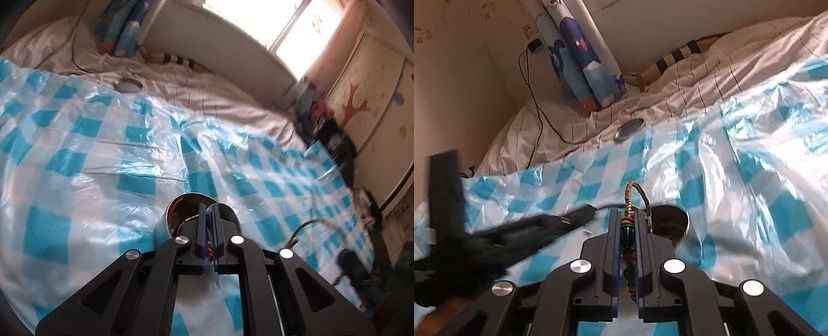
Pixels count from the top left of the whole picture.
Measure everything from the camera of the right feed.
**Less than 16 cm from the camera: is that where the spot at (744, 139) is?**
No

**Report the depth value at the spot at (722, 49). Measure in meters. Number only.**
0.773

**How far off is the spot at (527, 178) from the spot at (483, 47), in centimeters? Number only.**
91.5

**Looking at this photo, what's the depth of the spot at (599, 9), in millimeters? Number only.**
934

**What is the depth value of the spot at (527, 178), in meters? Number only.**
0.684

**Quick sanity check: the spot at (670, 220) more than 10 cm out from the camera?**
Yes

